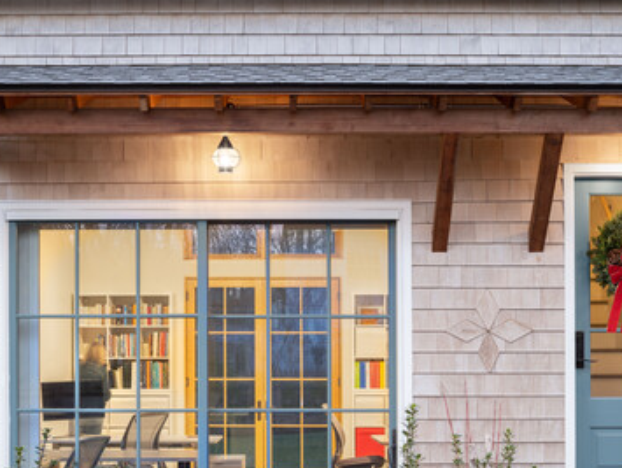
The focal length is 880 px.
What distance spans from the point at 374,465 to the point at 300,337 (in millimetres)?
900

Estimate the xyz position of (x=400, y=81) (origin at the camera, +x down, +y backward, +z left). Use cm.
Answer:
(-80, -468, -47)

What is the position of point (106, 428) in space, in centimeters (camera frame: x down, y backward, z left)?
(119, -531, 125)

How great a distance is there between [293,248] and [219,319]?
0.63 m

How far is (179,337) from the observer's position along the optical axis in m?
5.33

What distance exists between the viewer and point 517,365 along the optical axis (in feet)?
17.1

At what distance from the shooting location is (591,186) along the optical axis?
17.7 feet

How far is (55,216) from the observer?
5375 mm

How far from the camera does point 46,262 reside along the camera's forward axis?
17.8 feet

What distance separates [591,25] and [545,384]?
7.24ft

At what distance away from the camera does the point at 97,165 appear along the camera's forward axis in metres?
5.39

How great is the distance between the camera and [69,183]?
539 centimetres

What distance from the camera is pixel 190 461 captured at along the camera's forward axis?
5.26 metres

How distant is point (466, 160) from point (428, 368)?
4.21 ft

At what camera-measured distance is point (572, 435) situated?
17.0ft

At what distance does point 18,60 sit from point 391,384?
9.85 feet

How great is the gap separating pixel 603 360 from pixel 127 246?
119 inches

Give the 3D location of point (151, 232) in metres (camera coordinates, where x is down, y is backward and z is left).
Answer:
(-0.01, -5.41, 0.97)
